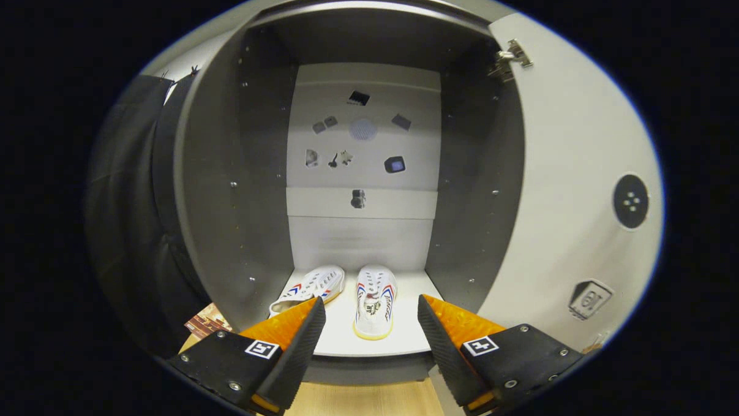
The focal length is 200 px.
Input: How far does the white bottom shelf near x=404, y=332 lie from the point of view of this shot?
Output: Around 27.1 cm.
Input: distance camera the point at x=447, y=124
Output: Around 38.1 cm.
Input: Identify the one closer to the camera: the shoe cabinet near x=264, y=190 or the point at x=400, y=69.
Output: The shoe cabinet near x=264, y=190.
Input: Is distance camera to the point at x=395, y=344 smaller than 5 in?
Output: No.
